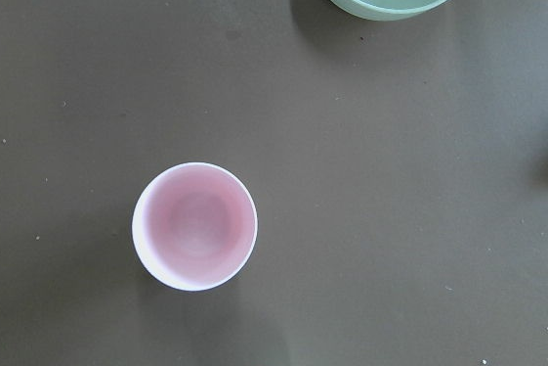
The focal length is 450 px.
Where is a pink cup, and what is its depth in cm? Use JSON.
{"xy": [194, 214], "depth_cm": 35.7}
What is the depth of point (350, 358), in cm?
34.7
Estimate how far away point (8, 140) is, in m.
0.360
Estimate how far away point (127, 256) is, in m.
0.351
